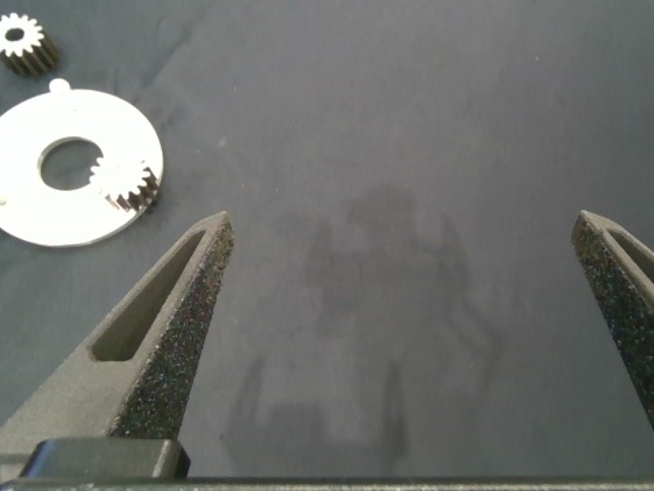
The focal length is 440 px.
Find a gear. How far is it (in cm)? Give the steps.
Location: (18, 40)
Endpoints: (3, 61), (41, 28)
Apparent size = sqrt((41 - 3)^2 + (61 - 28)^2) = 50 px
Physical size: about 4.1 cm
Depth = focal length * physical size / apparent size = 440 * 4.1 / 50 = 36.1 cm
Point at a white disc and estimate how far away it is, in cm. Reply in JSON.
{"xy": [57, 218], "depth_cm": 33.9}
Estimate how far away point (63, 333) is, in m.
0.32
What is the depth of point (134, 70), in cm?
39.9
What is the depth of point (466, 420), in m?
0.34
